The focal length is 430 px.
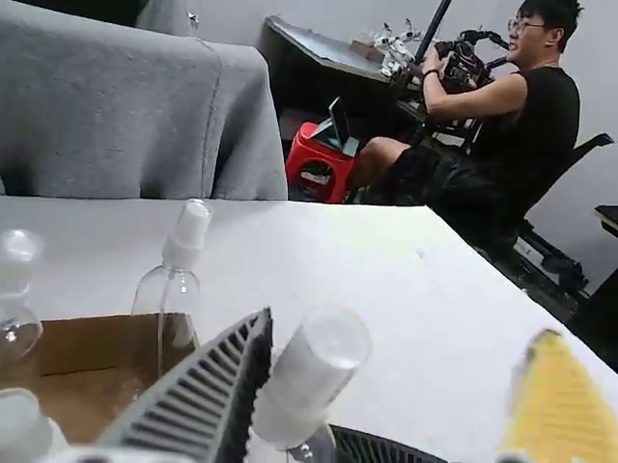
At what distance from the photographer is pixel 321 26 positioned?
7.742 ft

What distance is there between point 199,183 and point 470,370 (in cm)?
35.4

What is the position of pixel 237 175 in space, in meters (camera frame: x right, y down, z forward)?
(-0.090, -0.072, 0.536)

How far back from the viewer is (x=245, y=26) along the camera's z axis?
2.203 m

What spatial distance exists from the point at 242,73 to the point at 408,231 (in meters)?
0.284

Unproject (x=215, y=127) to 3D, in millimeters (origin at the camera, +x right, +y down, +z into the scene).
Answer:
(-106, -119, 489)

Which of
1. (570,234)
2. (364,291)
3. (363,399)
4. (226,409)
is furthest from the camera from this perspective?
(570,234)

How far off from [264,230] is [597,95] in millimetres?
2043

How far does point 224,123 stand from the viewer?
50.4cm

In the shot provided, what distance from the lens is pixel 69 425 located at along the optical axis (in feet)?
0.885

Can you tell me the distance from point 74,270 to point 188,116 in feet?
0.643

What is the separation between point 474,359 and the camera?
419 mm

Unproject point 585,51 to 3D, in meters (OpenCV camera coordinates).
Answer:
(1.245, -0.824, 1.968)

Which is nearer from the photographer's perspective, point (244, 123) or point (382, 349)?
point (382, 349)

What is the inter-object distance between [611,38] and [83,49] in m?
2.209

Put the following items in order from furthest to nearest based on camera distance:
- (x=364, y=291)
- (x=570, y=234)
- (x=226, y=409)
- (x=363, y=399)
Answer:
(x=570, y=234) → (x=364, y=291) → (x=363, y=399) → (x=226, y=409)

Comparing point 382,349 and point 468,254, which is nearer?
point 382,349

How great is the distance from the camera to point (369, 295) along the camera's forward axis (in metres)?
0.450

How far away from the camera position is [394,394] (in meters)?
0.360

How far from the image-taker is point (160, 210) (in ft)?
1.552

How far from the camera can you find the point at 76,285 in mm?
364

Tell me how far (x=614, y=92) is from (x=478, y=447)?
6.789ft

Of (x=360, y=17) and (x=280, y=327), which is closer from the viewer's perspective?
(x=280, y=327)
